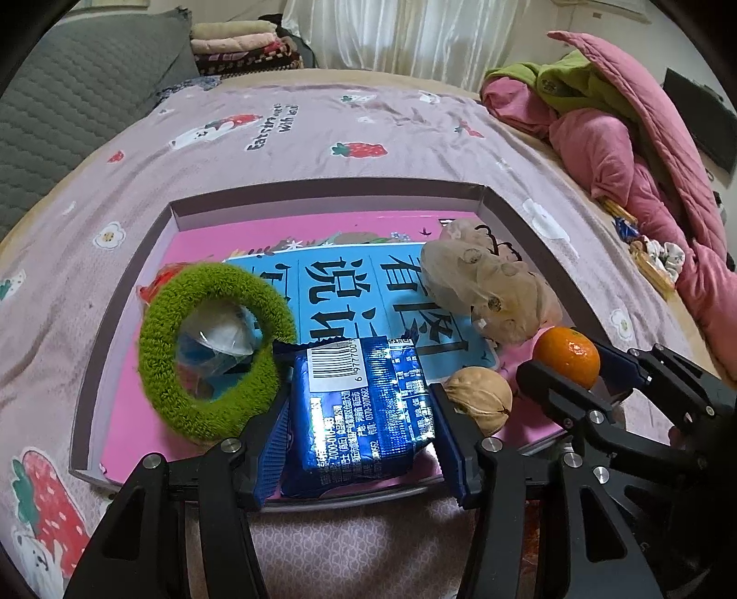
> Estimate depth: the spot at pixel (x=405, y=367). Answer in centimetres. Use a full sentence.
From the lens, the spot at pixel (x=405, y=367) is about 10.9 centimetres away.
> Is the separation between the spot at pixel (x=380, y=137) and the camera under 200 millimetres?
No
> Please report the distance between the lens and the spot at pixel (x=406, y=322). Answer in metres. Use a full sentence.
The distance from the camera to the spot at pixel (x=406, y=322) is 0.165 metres.
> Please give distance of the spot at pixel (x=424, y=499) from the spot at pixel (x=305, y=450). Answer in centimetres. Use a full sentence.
The Euclidean distance from the spot at pixel (x=424, y=499) to the spot at pixel (x=305, y=450) measures 6.5 centimetres.
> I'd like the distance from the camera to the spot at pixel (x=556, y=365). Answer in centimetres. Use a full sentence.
Seen from the camera, the spot at pixel (x=556, y=365) lies at a depth of 11.1 centimetres.
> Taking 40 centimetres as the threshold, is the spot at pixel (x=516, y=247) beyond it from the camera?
No
